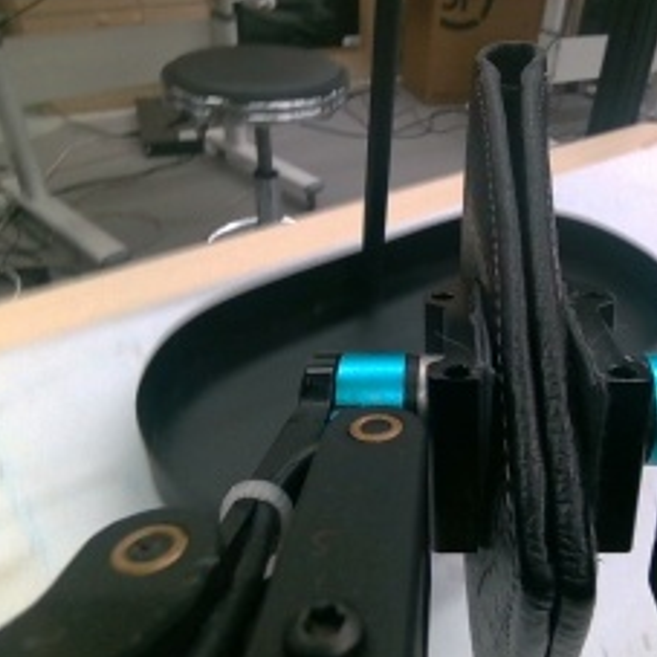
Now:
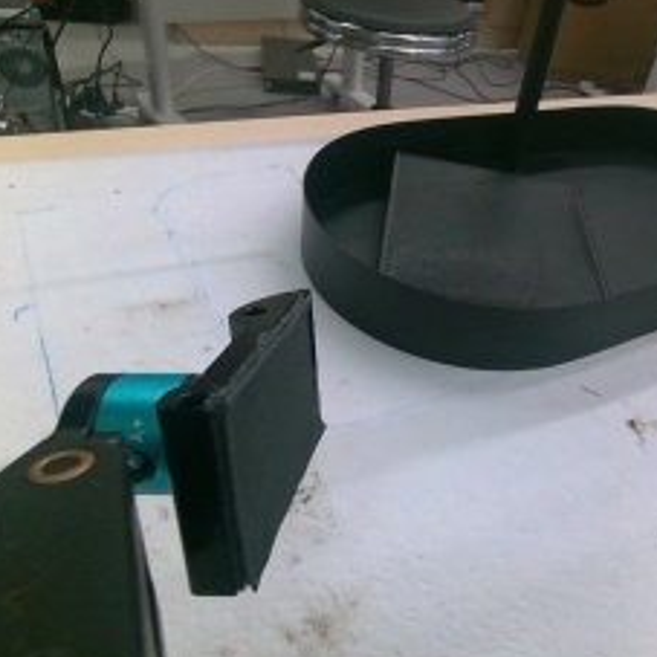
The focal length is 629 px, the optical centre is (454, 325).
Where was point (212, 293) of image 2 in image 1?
[52, 543]
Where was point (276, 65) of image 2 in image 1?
[154, 128]
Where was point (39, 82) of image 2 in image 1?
out of view
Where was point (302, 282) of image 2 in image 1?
[151, 504]
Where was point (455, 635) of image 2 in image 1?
out of view
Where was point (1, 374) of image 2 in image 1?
out of view
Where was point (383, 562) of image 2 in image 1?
out of view
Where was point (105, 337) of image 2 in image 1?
out of view
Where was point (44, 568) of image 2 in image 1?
on the gripper
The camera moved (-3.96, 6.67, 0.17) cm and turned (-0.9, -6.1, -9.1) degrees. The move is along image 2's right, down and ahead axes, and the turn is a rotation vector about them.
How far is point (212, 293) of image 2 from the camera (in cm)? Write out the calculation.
In image 1: (52, 543)
Lens distortion: small
With the camera's turn undone = (52, 543) rotated by (0.9, 6.1, 9.1) degrees = (116, 462)
Disparity in y = 462 - 293 = 169 px
Pixels from centre = 462 - 325 = 137 px
Depth = (focal length · move down - pixels from centre · move ahead) / disparity = (629 · 6.67 - 137 · 0.17) / 169 = (4195.43 - 23.29) / 169 = 4172.14 / 169 = 24.7 cm
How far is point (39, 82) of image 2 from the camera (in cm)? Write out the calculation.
In image 1: out of view, so can't triangulate
Estimated depth ≈ 129.1 cm
